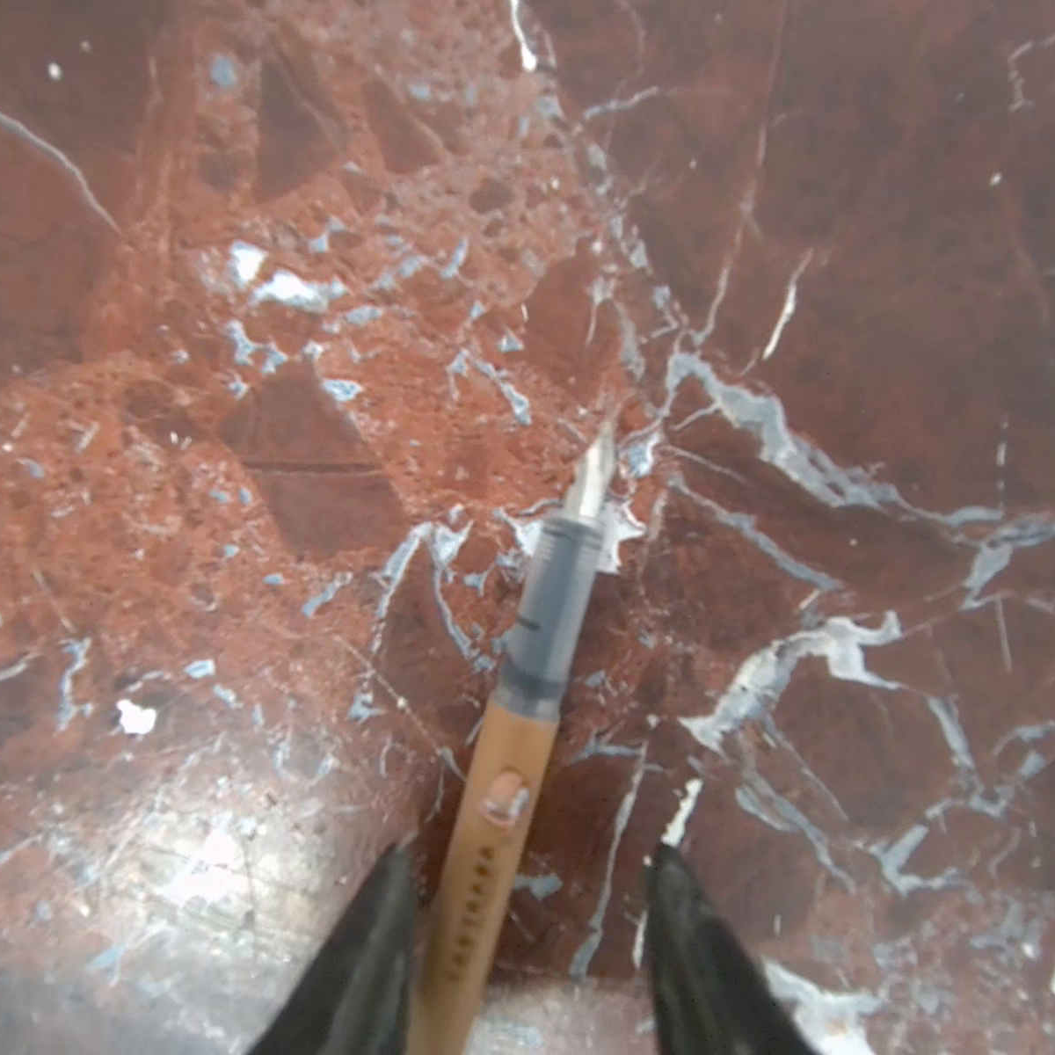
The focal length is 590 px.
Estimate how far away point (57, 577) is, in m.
0.10
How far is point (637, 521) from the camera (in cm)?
10.4
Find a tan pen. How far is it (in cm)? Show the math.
Location: (522, 712)
Edges: (479, 731), (550, 751)
Size in pixels = sqrt((550 - 479)^2 + (751 - 731)^2) = 74 px
Real size ≈ 1.2 cm
Distance = focal length * real size / size in pixels = 590 * 1.2 / 74 = 9.6 cm
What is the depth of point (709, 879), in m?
0.10
